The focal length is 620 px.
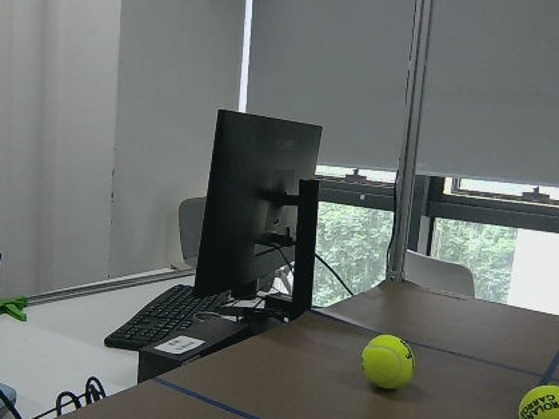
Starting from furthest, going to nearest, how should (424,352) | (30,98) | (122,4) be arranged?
(30,98), (122,4), (424,352)

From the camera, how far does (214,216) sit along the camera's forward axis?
1027 millimetres

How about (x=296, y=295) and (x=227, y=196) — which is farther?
(x=296, y=295)

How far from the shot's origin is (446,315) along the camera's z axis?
1174 millimetres

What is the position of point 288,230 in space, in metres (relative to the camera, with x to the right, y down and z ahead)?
(0.020, 0.045, 1.342)

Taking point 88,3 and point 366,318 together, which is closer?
point 366,318

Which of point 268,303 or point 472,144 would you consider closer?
point 268,303

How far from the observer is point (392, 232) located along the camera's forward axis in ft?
4.763

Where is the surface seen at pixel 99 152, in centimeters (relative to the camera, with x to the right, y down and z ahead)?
(-69.0, -21.7, 236.3)

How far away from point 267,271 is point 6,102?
1742 millimetres

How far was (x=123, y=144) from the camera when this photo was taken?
237.4cm

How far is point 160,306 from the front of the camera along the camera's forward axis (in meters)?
1.371

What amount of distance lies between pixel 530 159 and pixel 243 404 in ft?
6.738

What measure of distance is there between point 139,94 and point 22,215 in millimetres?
699

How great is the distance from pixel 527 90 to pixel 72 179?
5.941ft

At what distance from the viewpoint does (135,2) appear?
7.725 feet

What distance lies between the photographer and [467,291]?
2.086m

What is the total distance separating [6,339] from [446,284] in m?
1.461

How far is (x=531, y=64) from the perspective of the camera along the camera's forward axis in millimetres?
2428

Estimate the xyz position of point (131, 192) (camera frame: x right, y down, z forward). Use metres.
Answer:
(-0.585, -0.066, 2.434)

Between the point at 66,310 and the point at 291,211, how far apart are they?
1.781ft

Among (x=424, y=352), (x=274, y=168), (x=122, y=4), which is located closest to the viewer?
(x=424, y=352)

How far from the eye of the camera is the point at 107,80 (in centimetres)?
232.2
